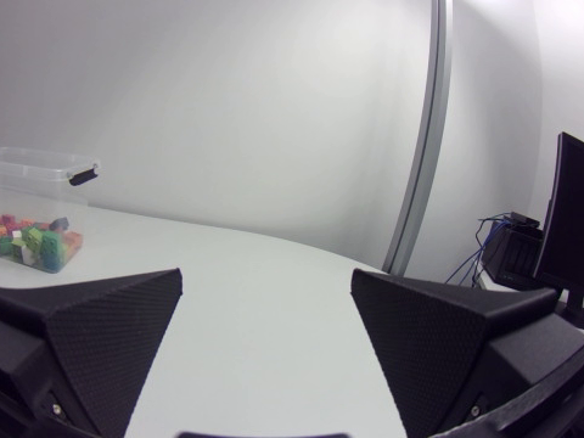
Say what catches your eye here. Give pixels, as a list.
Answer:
- container (23, 158)

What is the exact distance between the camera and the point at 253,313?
42.0 cm

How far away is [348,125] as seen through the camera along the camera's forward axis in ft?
2.699

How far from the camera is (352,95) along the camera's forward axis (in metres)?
0.796

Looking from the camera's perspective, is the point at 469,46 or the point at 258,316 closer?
the point at 258,316

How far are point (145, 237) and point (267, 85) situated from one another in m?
0.523

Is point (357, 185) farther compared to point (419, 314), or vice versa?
point (357, 185)

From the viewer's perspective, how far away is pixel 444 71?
0.570 meters

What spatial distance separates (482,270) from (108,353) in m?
1.154

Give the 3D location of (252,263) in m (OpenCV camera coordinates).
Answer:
(-0.086, 0.098, 0.599)

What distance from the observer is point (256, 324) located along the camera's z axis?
1.282 feet

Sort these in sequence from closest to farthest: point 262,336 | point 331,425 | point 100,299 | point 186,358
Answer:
point 100,299 → point 331,425 → point 186,358 → point 262,336

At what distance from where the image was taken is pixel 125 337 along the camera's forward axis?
67 mm

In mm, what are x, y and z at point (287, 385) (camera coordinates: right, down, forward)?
(-1, 196, 284)

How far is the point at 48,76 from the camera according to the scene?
0.505 meters

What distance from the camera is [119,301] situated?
6.6 cm

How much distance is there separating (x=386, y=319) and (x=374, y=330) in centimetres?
1.1

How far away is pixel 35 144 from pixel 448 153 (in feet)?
4.852
